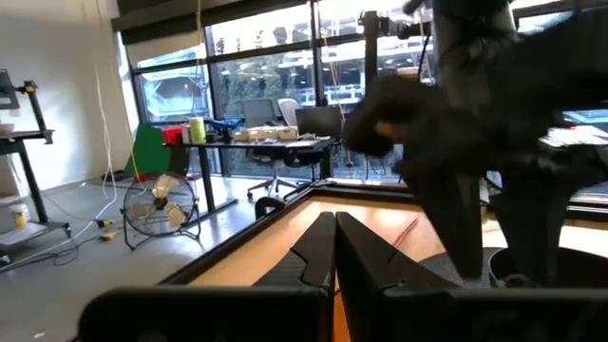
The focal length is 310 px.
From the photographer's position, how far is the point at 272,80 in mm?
3959

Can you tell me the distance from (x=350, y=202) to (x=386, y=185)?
128 millimetres

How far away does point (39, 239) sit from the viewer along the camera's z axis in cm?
300.4

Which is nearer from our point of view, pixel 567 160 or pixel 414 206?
pixel 567 160

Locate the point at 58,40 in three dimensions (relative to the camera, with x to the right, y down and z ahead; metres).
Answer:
(-3.557, -1.911, 4.361)

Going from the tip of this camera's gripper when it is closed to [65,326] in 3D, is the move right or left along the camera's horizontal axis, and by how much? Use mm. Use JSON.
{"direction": "left", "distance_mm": 1388}

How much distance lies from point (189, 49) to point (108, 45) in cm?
155.7

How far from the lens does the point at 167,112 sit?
4.835 m

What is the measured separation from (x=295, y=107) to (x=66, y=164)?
3.982 metres

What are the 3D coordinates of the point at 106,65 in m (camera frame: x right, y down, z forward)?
(-3.178, -1.729, 4.842)

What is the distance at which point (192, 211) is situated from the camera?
2999 mm

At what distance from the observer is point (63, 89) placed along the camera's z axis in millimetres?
4460

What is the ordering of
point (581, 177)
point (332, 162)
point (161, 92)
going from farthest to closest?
point (161, 92)
point (332, 162)
point (581, 177)

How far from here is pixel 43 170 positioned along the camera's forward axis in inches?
172.60

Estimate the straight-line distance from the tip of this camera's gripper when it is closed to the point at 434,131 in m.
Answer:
0.109

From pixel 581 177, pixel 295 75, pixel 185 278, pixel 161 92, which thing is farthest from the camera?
pixel 161 92

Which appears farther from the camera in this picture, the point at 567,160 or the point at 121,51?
the point at 121,51

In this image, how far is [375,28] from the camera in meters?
1.111

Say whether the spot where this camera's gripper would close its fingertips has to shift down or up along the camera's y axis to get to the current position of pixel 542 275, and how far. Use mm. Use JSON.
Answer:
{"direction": "down", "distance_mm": 41}

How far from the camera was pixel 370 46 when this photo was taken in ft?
3.638

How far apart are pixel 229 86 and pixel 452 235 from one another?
4.439m

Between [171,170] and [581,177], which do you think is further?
[171,170]

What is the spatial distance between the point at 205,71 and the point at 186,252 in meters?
2.828

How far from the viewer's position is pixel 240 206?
142.11 inches

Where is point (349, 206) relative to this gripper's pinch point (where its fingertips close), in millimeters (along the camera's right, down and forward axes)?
(98, 64, 679)

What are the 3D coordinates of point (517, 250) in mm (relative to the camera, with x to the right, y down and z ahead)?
(139, 51, 202)

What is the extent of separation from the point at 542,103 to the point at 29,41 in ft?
19.085
